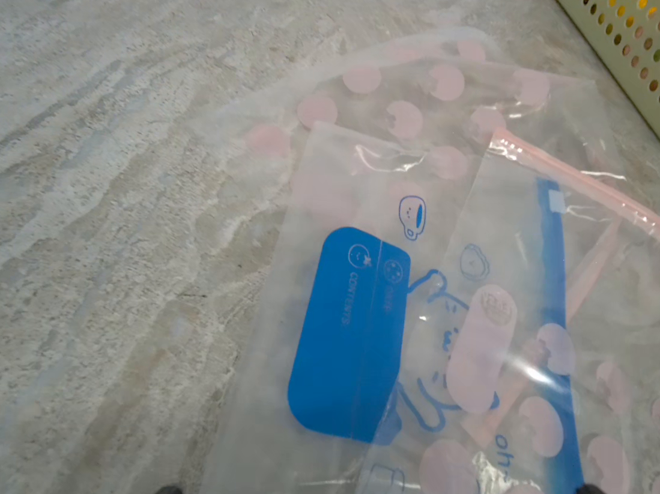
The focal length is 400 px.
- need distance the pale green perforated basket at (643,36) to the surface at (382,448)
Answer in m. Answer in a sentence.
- As the crow flies, the pale green perforated basket at (643,36) to the surface at (382,448) is 0.387 m.
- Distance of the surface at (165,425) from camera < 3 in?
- No
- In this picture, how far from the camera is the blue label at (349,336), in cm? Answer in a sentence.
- Looking through the camera, the blue label at (349,336) is about 17.8 cm away.
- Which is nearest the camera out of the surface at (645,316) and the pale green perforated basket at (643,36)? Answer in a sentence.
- In the comparison between the surface at (645,316) and the pale green perforated basket at (643,36), the closer to the camera is the surface at (645,316).
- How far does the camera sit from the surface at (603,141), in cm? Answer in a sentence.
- The range from the camera to the surface at (603,141) is 30.0 cm.
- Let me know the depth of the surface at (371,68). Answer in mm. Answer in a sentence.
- In this image, the depth of the surface at (371,68) is roughly 294 mm.
